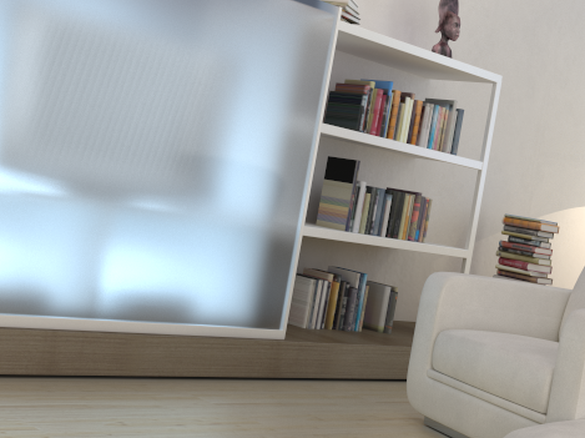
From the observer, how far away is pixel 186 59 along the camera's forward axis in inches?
158

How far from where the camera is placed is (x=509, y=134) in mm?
6878

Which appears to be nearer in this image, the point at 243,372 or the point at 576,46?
the point at 243,372

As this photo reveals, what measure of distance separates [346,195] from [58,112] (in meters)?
1.96

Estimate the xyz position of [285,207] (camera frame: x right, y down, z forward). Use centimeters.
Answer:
(-3, -5, 452)

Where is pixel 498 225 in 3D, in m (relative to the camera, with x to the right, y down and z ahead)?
(1.24, 0.03, 6.92)

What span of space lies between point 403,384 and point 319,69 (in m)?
1.53

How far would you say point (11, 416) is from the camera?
314cm

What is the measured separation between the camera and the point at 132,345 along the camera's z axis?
400 cm

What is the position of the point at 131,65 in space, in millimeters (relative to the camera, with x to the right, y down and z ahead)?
(-565, -539, 3839)

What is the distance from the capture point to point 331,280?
5274 mm

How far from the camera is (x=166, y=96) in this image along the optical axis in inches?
157

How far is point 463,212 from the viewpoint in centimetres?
664

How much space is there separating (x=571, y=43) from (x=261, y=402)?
4103mm

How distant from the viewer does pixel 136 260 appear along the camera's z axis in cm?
399

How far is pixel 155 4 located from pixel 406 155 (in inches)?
99.2

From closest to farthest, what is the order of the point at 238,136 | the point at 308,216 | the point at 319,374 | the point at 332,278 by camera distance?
the point at 238,136
the point at 319,374
the point at 332,278
the point at 308,216

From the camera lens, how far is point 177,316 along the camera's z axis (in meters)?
4.18

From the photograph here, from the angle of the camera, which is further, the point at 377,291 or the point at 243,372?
the point at 377,291

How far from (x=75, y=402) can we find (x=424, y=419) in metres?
1.43

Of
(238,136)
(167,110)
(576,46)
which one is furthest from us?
(576,46)

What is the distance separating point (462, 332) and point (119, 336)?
125cm

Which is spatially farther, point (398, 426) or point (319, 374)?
point (319, 374)
